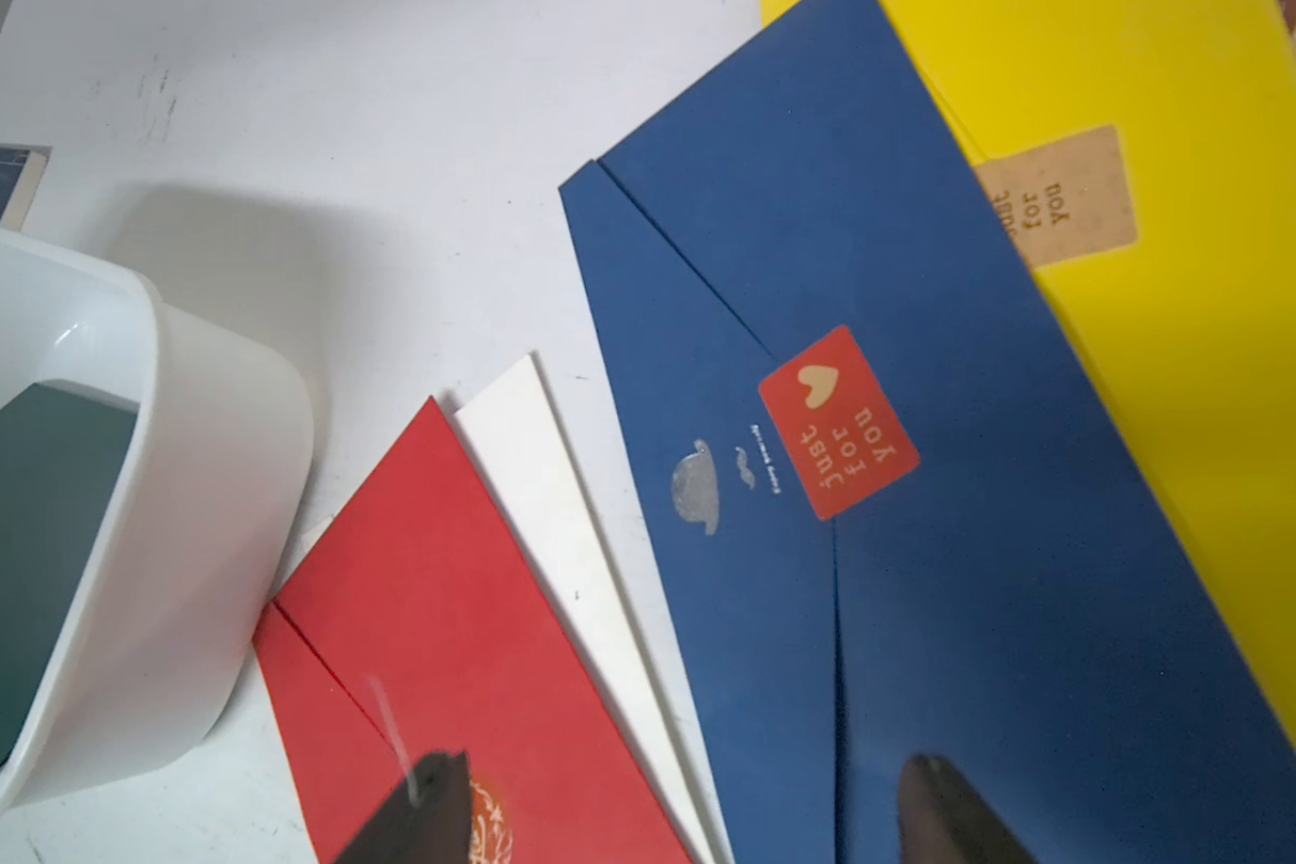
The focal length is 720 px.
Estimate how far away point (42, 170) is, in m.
0.444
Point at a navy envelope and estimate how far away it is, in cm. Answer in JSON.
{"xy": [984, 622], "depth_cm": 15.2}
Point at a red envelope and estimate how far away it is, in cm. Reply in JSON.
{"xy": [415, 609], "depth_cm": 22.3}
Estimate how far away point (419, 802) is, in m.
0.083
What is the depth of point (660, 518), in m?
0.193
